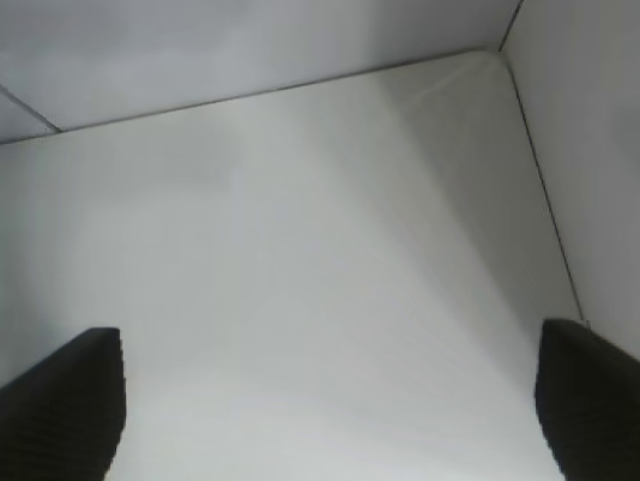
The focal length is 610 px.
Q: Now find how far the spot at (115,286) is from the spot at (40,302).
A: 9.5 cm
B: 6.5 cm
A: B: 6.5 cm
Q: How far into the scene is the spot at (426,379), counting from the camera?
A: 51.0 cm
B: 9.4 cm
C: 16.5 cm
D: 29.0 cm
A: A: 51.0 cm
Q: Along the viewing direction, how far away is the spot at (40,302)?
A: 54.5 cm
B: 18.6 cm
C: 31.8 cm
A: A: 54.5 cm
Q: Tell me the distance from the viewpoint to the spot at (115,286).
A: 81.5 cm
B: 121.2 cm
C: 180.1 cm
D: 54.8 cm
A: D: 54.8 cm
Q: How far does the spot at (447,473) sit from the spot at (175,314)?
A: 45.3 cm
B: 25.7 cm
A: B: 25.7 cm
